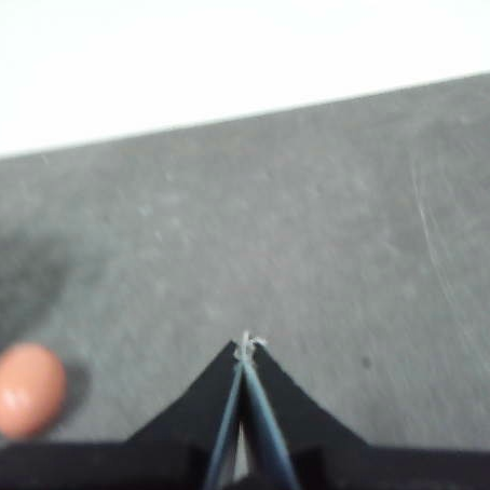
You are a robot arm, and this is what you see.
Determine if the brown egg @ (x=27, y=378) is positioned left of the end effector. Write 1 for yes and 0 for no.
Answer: 1
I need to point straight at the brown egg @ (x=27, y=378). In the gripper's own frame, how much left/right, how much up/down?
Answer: 5.0 in left / 3.7 in down
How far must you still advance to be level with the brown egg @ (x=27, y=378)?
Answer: 4.8 in
